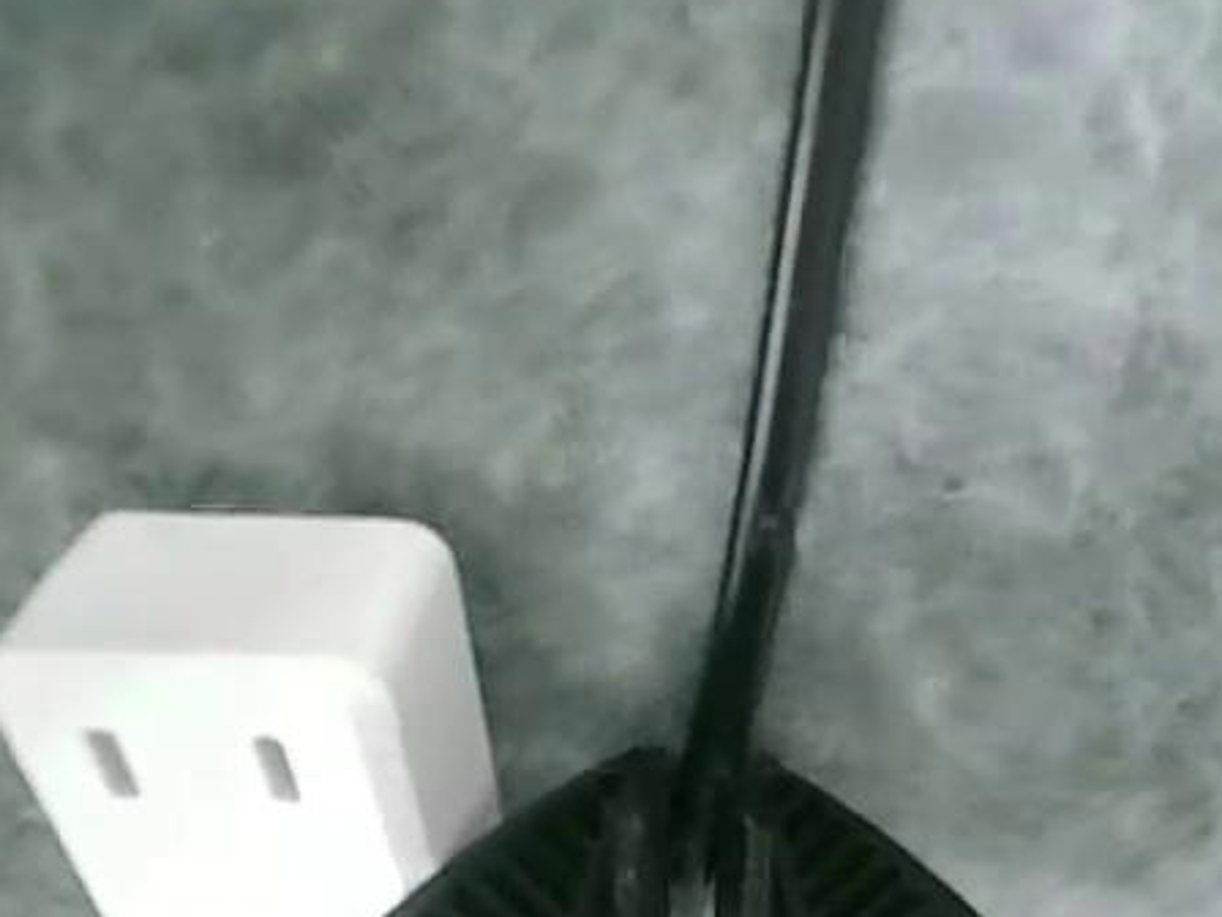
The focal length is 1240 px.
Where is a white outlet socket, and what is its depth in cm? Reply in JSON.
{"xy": [244, 757], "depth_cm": 10.3}
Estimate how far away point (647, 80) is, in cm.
9.4
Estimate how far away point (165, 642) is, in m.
0.10
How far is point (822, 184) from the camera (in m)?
0.10
